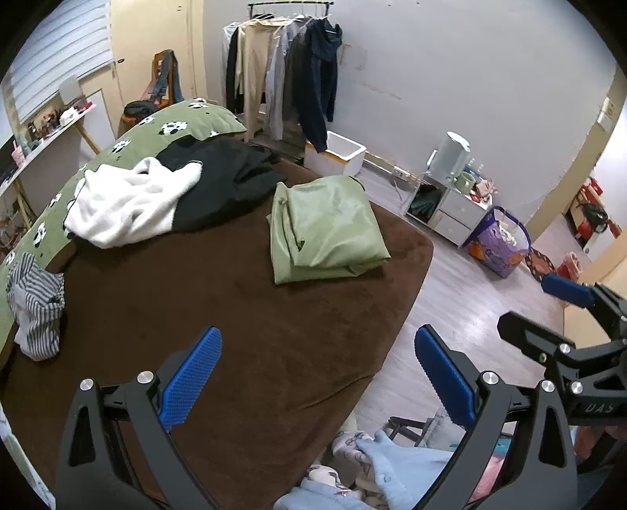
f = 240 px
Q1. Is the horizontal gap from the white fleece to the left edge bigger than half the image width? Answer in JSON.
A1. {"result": "no"}

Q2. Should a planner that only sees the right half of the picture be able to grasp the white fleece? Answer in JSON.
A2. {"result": "no"}

